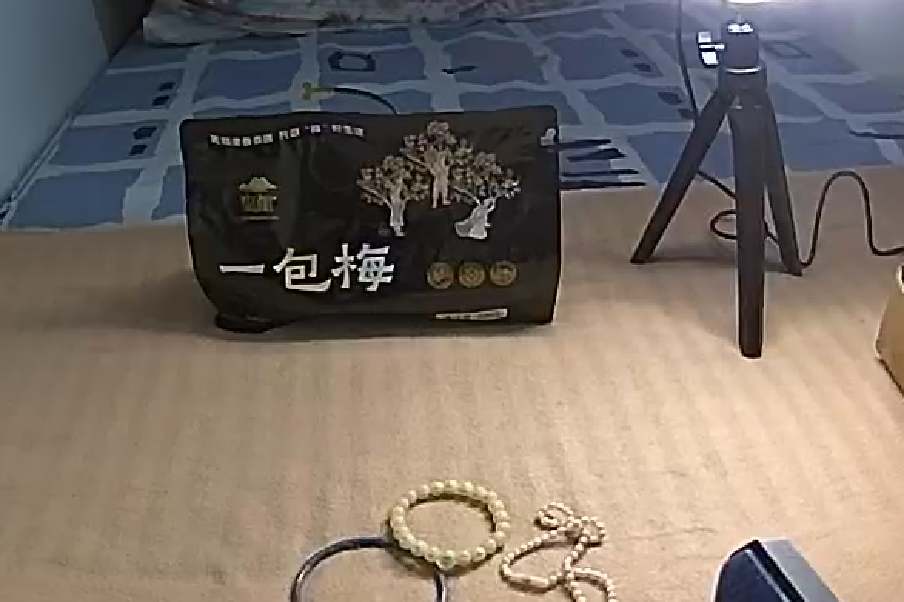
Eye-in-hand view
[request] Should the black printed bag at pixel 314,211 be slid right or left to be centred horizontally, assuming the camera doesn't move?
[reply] right
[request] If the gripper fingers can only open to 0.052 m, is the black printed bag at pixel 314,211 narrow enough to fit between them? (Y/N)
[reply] N
